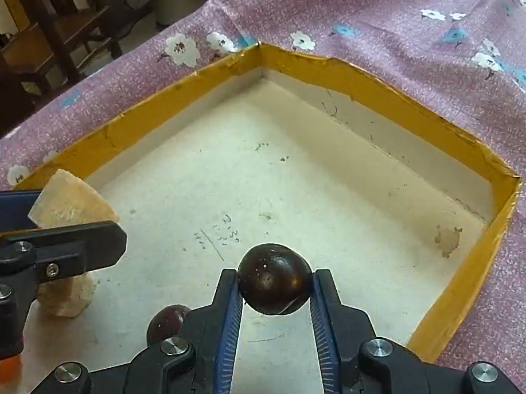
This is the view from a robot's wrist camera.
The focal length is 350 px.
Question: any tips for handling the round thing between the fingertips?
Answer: Grip it gently and evenly from both sides, since it's smooth and round and could slip out.

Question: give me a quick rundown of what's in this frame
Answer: A black two-fingered gripper is holding a dark, shiny round object over a shallow white box with a yellow rim. Another dark round object, a pale rough chunk and a bit of something orange are at the lower left, along with another black mechanical part. The box sits on a purple floral cloth, with wooden furniture in the top left corner.

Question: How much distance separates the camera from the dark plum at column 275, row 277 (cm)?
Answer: 10.8cm

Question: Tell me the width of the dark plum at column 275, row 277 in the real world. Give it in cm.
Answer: 2.4cm

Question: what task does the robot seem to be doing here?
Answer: picking or placing small objects

